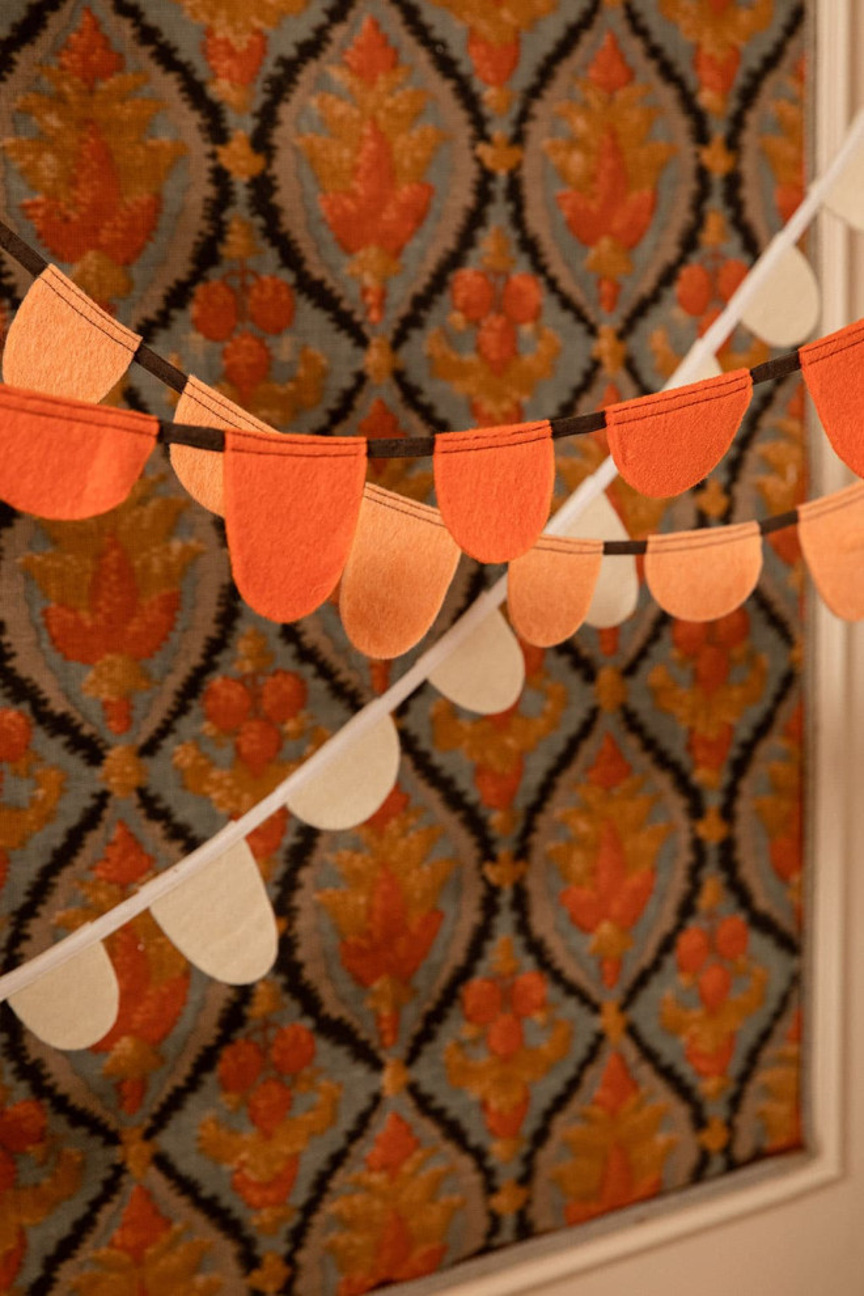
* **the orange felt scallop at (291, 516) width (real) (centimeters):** 6.6
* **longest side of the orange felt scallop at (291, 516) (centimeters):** 9.3
